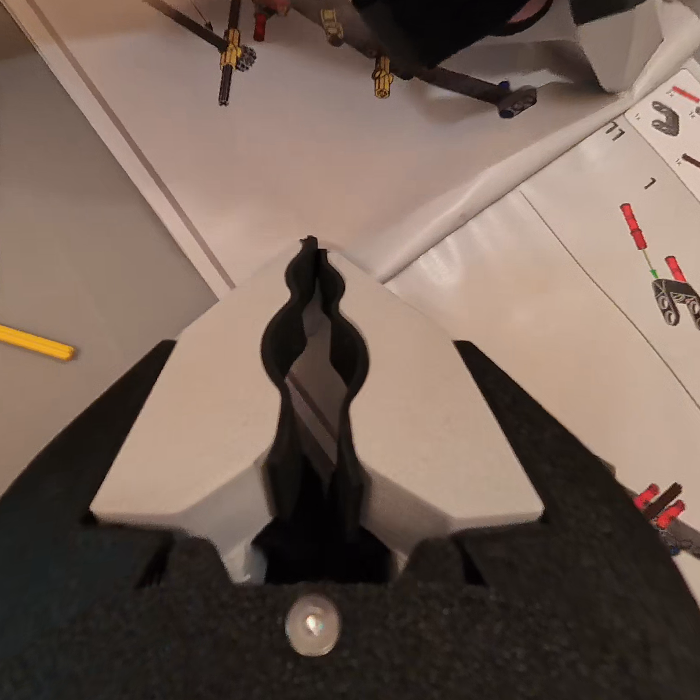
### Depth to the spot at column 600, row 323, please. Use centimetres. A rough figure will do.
Approx. 16 centimetres.

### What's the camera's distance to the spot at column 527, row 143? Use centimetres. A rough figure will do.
Approx. 14 centimetres.

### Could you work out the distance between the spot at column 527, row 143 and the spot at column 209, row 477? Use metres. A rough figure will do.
Approx. 0.13 metres.

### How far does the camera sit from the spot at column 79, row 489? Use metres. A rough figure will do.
Approx. 0.07 metres.

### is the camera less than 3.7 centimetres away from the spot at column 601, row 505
No.

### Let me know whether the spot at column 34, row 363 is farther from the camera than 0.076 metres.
Yes.

